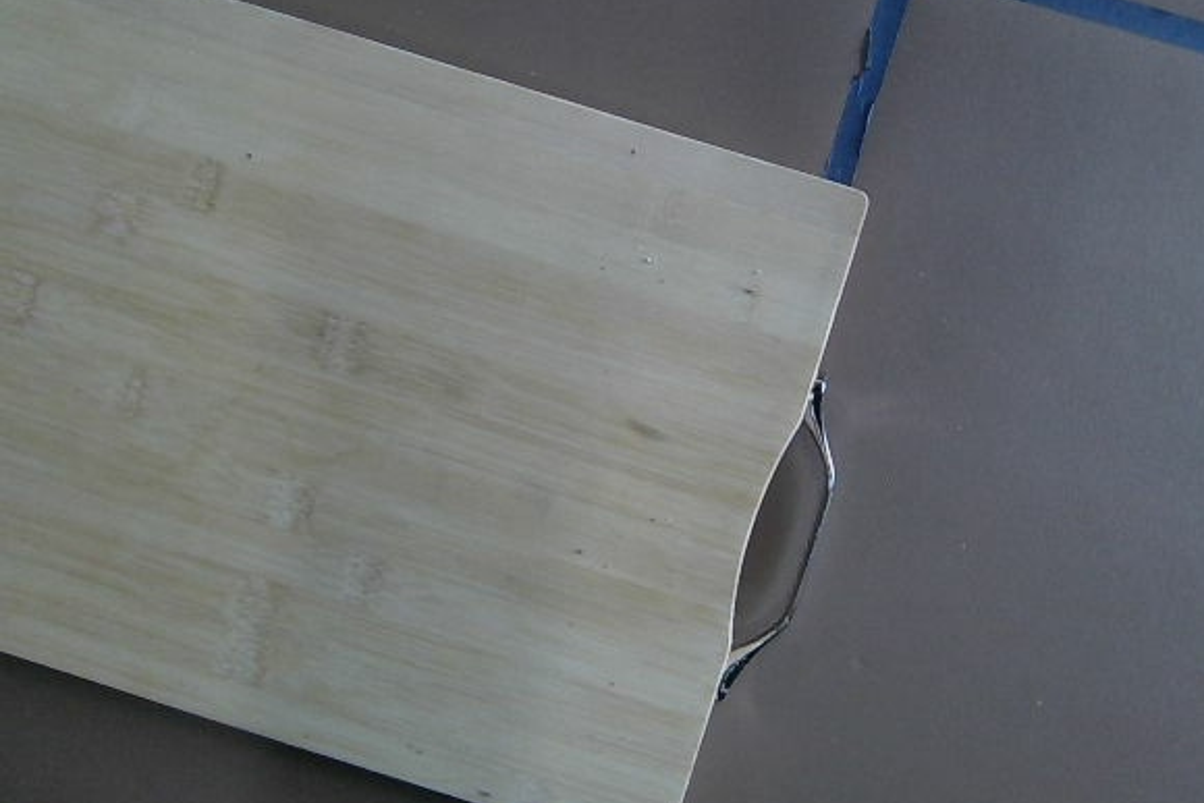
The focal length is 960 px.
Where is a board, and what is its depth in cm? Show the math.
Position in the image: (407, 362)
Edge pixels: (232, 725), (436, 63)
Apparent size = √((436 - 232)² + (725 - 63)²) = 693 px
Real size ≈ 24.3 cm
Depth = focal length × real size / apparent size = 960 × 24.3 / 693 = 33.7 cm
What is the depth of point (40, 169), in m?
0.334
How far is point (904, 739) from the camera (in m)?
0.340
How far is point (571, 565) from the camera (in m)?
0.332
